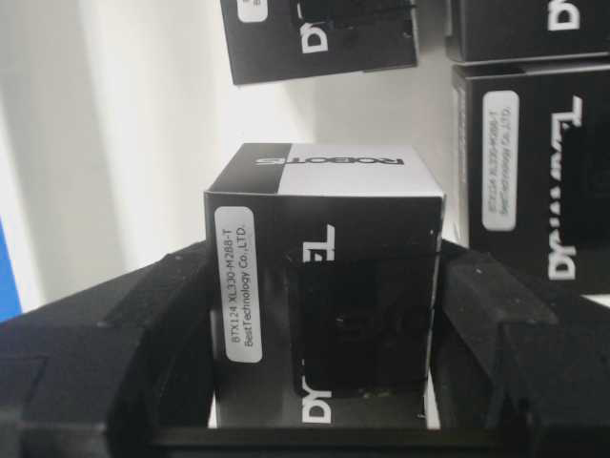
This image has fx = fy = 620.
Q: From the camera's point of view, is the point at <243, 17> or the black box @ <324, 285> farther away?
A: The point at <243, 17>
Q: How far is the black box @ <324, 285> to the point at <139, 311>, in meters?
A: 0.038m
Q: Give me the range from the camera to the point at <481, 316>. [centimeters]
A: 9.9cm
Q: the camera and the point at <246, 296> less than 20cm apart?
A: Yep
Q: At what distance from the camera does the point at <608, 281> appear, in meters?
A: 0.164m
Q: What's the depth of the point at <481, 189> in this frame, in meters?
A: 0.163m
